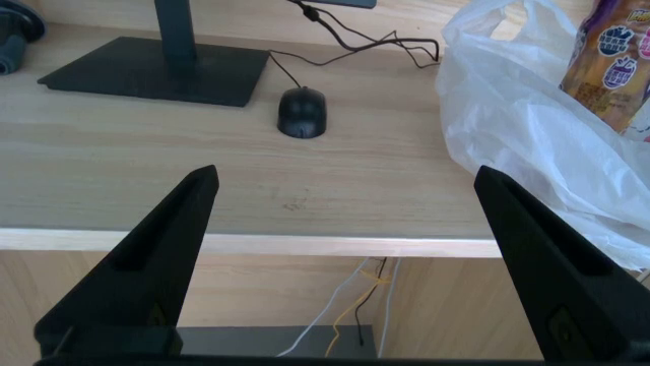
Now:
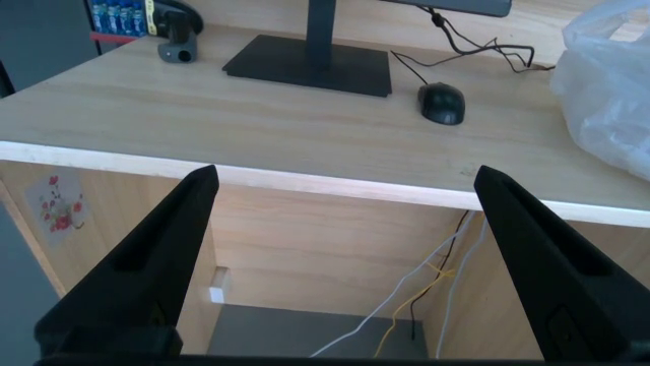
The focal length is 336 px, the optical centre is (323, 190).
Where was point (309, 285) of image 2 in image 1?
[245, 299]
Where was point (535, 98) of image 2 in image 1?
[429, 97]
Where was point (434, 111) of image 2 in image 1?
[289, 122]
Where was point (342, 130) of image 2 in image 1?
[160, 156]
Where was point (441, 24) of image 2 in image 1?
[316, 18]
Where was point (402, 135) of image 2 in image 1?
[237, 158]
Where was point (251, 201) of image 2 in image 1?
hidden
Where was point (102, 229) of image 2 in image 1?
out of view
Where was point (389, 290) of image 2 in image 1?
[330, 298]
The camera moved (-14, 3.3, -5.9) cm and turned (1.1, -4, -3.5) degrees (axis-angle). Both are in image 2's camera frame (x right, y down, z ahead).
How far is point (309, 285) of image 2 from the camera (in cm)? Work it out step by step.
In image 1: (245, 299)
Lens distortion: small
Without the rotation = (245, 299) rotated by (-1.1, 4, 3.5) degrees = (262, 300)
Parallax in x = 262 − 309 = -47 px
Pixels from centre = 262 − 323 = -61 px
Depth = (focal length × move right − pixels from centre × move ahead) ÷ parallax = (336 × (-14) − (-61) × (-5.9)) ÷ (-47) = (-4704 − 359.9) ÷ (-47) = -5063.9 ÷ (-47) = 107.7 cm
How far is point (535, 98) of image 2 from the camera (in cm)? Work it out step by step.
In image 1: (429, 97)
Lens distortion: small
Without the rotation = (429, 97) rotated by (-1.1, 4, 3.5) degrees = (460, 109)
Parallax in x = 460 − 535 = -75 px
Pixels from centre = 460 − 323 = 137 px
Depth = (focal length × move right − pixels from centre × move ahead) ÷ parallax = (336 × (-14) − 137 × (-5.9)) ÷ (-75) = (-4704 − (-808.3)) ÷ (-75) = -3895.7 ÷ (-75) = 51.9 cm
